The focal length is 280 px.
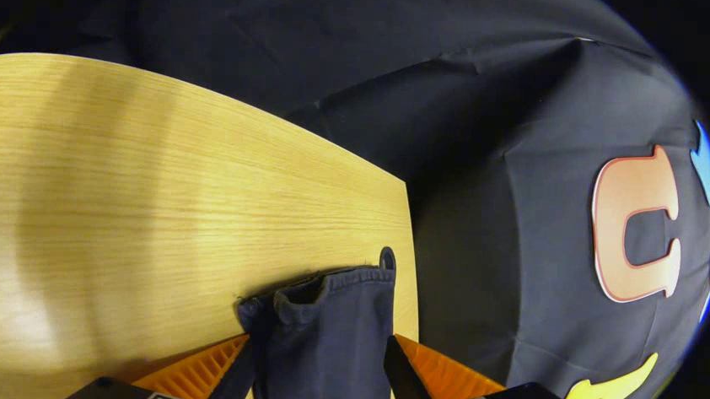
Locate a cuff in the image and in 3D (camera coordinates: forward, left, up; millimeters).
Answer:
[316,291], at (175, 26, -72)

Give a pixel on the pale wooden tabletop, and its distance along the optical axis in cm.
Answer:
(131, 196), 9.5 cm

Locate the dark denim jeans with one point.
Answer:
(325, 365)

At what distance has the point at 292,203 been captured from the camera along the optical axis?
198 mm

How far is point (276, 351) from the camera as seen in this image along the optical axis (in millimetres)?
138

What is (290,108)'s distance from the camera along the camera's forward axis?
46.6cm

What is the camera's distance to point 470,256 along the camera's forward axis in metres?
0.395

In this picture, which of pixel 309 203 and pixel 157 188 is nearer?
pixel 157 188

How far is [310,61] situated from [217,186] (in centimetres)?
36.0

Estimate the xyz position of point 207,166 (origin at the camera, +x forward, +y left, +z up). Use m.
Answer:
(0.139, 0.084, 0.024)

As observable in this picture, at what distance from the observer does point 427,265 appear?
0.429 metres

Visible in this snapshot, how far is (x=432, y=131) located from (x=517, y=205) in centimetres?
20.7

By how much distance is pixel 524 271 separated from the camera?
350 millimetres

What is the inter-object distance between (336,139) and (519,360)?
0.578 metres

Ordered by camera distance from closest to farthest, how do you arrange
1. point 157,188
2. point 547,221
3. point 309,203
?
point 157,188
point 309,203
point 547,221

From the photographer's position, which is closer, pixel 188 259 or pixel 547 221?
pixel 188 259

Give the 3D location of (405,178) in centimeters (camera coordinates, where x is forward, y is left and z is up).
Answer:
(48.8, -9.2, 4.5)

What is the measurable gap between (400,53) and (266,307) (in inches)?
17.55

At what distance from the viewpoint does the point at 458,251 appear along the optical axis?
0.407 metres

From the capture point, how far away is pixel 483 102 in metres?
0.413
